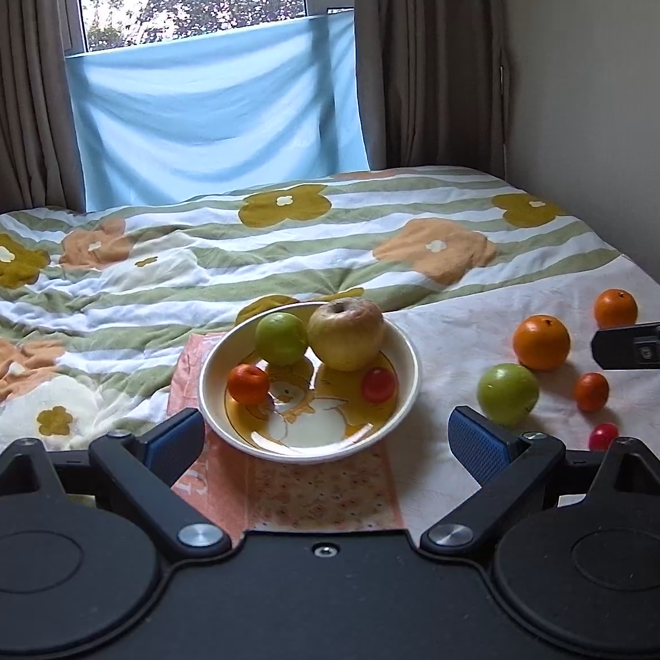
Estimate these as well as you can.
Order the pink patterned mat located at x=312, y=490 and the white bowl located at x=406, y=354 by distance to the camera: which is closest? The pink patterned mat is nearer.
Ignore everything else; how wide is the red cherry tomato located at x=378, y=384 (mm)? My estimate is 33 millimetres.
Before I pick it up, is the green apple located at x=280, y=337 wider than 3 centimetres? Yep.
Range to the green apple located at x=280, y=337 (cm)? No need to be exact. It's about 39 centimetres away.
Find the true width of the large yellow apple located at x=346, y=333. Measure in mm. It's about 70 millimetres across.
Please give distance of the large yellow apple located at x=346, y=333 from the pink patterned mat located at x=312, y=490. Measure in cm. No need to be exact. Looks like 14 centimetres.
